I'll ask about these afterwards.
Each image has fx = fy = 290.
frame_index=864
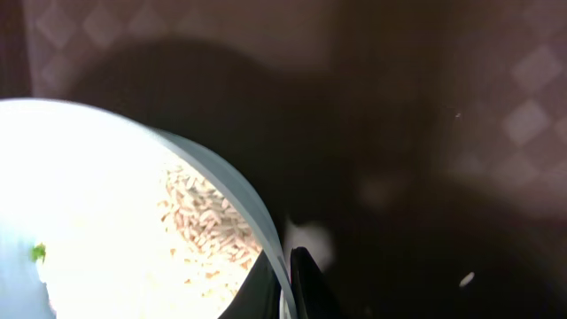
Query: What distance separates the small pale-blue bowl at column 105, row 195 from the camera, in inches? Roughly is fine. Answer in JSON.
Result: {"result_in": 5}
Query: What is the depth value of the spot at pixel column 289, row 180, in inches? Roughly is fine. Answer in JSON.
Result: {"result_in": 4}
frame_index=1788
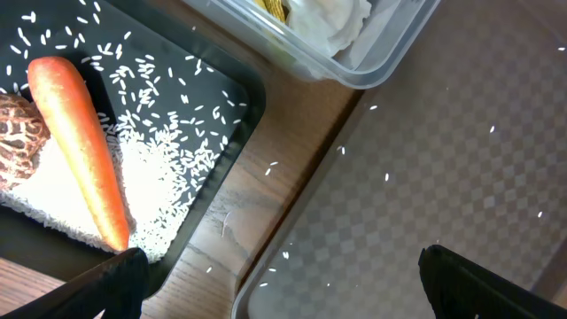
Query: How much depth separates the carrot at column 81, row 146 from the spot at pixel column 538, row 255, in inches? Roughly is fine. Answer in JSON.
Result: {"result_in": 4}
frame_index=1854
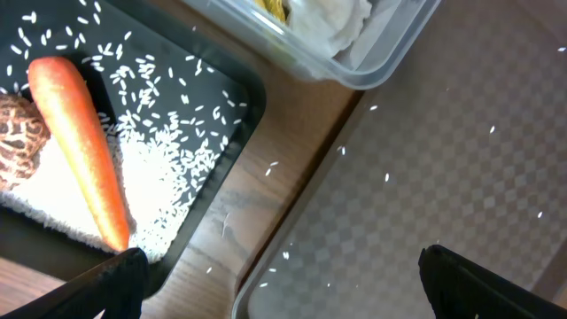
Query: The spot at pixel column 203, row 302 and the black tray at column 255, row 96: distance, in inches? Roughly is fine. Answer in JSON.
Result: {"result_in": 7}
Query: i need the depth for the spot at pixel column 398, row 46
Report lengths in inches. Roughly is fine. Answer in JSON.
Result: {"result_in": 6}
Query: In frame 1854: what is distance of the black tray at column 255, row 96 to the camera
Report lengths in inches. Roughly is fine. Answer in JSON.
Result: {"result_in": 9}
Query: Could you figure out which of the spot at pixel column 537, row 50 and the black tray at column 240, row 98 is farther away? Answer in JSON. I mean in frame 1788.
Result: {"result": "spot at pixel column 537, row 50"}
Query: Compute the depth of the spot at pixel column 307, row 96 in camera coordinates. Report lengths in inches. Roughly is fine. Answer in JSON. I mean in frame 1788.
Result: {"result_in": 9}
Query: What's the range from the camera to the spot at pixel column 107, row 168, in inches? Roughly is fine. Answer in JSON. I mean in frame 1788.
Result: {"result_in": 8}
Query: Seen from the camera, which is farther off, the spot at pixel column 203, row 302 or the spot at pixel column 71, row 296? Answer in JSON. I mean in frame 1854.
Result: {"result": "spot at pixel column 203, row 302"}
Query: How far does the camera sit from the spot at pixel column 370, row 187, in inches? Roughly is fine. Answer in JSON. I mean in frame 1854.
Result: {"result_in": 10}
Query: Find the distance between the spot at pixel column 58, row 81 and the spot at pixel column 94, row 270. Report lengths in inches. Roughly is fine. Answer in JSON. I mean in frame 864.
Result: {"result_in": 3}
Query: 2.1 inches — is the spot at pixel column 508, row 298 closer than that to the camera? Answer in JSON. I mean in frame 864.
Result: {"result": false}
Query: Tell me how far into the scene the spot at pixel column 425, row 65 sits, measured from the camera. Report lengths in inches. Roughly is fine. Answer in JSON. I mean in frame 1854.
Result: {"result_in": 10}
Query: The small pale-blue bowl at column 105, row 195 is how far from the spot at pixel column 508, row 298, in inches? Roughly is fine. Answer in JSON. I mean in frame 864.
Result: {"result_in": 6}
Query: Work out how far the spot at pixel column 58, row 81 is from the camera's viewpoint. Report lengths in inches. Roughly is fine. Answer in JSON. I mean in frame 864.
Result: {"result_in": 4}
